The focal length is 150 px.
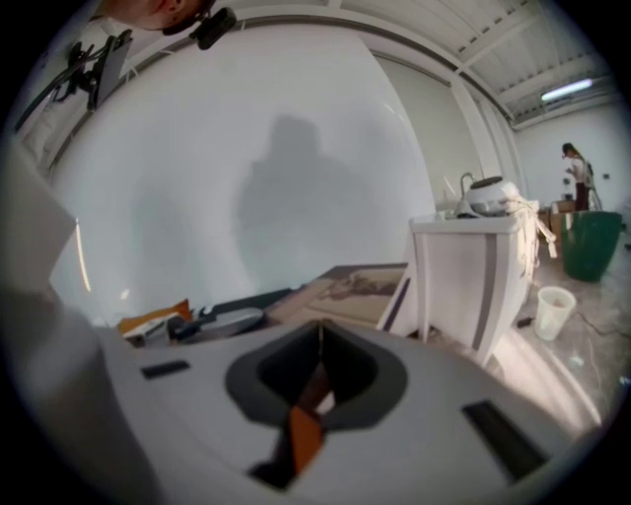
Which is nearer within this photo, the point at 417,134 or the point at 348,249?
the point at 348,249

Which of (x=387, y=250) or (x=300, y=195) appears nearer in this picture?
(x=300, y=195)

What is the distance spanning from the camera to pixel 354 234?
2.191ft

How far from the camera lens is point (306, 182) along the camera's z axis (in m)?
0.611

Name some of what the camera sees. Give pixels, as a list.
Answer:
- book (355, 286)

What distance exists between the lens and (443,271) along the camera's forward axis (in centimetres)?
59.3

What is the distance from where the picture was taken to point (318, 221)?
2.081 feet

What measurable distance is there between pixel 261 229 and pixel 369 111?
856 millimetres

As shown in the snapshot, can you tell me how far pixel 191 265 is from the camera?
545 mm

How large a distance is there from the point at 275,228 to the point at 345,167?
0.424 m

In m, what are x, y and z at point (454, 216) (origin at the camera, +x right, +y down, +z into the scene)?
(0.673, -0.151, 0.585)

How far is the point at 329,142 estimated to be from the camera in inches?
24.18

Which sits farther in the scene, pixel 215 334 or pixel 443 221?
pixel 443 221

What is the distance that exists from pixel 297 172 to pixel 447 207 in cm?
125.0

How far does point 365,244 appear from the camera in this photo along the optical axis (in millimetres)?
681

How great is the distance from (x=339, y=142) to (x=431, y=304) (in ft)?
3.257

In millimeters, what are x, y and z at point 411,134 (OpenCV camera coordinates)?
(565, -689, 695)

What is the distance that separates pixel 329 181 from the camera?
2.066 feet
